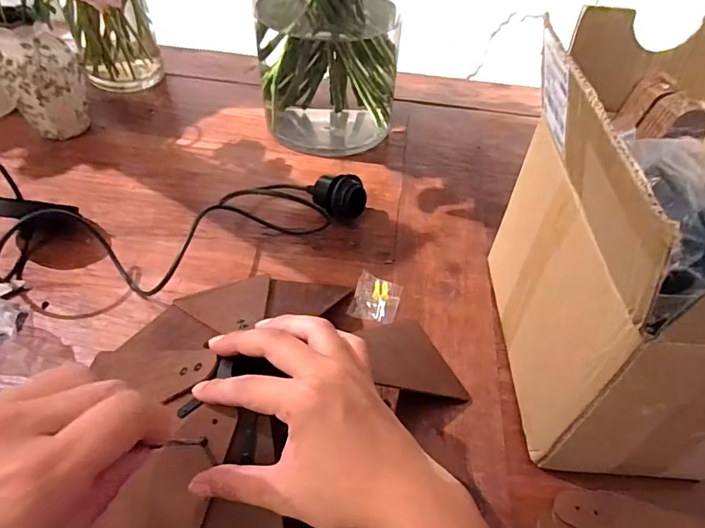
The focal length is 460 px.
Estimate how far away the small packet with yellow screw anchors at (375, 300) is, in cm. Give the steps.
Opposite edges: (379, 278), (364, 322)
True size ≈ 4.9 cm
Size in pixels = √((379 − 364)² + (322 − 278)²) = 46 px
Depth = focal length × true size / size in pixels = 460 × 4.9 / 46 = 49.0 cm
